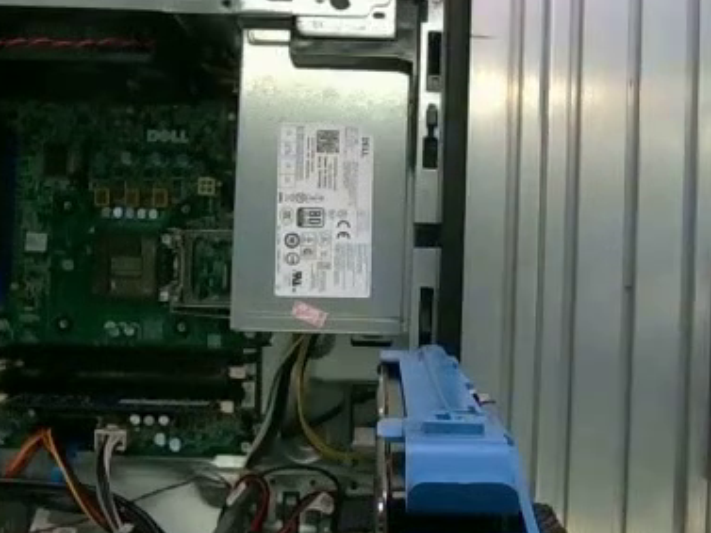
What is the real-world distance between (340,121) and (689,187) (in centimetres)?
27.9

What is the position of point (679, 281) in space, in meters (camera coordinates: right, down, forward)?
(0.217, 0.010, 0.489)

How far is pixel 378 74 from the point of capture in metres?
0.33

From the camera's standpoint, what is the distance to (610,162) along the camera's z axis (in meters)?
0.49

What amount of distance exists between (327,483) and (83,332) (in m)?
0.18

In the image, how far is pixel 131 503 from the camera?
17.30 inches

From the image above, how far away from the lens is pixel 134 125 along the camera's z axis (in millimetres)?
479

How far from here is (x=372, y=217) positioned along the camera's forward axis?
334 mm

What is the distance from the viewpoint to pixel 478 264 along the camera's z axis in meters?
0.49

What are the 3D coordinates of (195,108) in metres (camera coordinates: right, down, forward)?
(-0.101, -0.101, 0.478)

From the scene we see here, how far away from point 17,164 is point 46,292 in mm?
83

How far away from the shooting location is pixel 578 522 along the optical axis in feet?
1.61

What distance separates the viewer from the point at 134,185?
0.48 metres

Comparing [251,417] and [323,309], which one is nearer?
[323,309]

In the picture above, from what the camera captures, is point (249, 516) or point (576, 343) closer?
point (249, 516)

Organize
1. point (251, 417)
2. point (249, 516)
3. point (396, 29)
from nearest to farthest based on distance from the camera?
point (396, 29)
point (249, 516)
point (251, 417)

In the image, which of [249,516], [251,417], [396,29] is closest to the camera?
[396,29]

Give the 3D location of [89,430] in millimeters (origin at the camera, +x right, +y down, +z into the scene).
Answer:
(-162, 100, 467)

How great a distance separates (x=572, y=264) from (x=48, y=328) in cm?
34.1

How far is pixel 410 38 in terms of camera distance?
0.32 m

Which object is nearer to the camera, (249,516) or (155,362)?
(249,516)

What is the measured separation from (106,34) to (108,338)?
21.1 centimetres

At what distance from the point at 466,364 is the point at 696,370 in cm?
15.4
